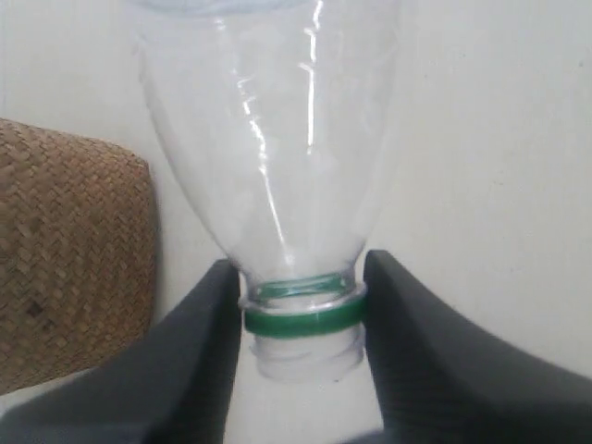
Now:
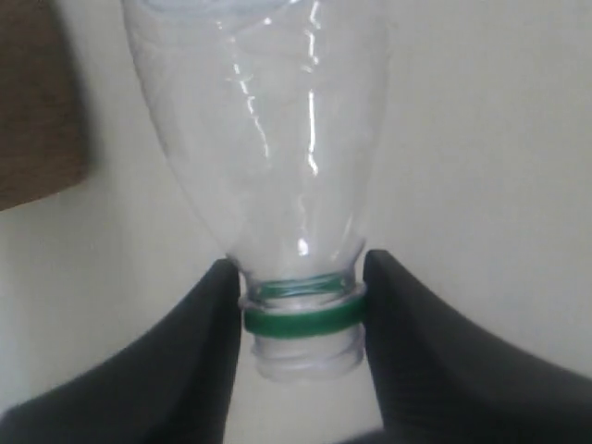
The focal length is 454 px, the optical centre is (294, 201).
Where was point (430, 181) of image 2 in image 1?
hidden
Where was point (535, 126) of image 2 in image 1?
[523, 296]
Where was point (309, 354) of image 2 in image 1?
moved
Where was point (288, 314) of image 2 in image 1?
moved
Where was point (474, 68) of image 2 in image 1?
[465, 250]
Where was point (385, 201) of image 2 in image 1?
hidden
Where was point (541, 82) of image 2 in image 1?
[521, 261]
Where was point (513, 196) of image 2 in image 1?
hidden
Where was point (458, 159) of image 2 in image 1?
hidden
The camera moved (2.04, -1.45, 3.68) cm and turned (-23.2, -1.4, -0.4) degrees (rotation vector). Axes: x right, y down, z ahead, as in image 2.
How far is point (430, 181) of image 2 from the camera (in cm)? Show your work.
Match in image 1: hidden, so can't triangulate
Depth by eye ≈ 22.3 cm
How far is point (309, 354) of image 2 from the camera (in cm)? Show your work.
Match in image 1: it moved, so can't triangulate
Depth by eye ≈ 10.8 cm
